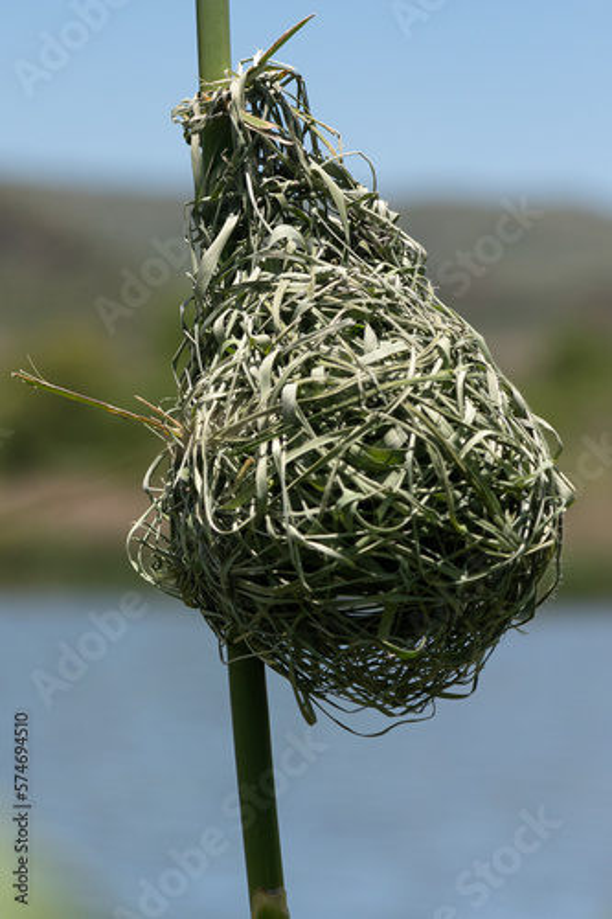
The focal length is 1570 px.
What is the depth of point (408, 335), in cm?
45.4
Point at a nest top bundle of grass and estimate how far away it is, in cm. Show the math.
Position in the image: (335, 429)
Opposite edges: (236, 76), (418, 715)
Apparent span = sqrt((418 - 236)**2 + (715 - 76)**2) = 664 px
Physical span ~ 19.0 cm
Depth = focal length * physical span / apparent span = 1570 * 19.0 / 664 = 44.9 cm
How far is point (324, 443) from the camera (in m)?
0.432
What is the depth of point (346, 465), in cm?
43.3
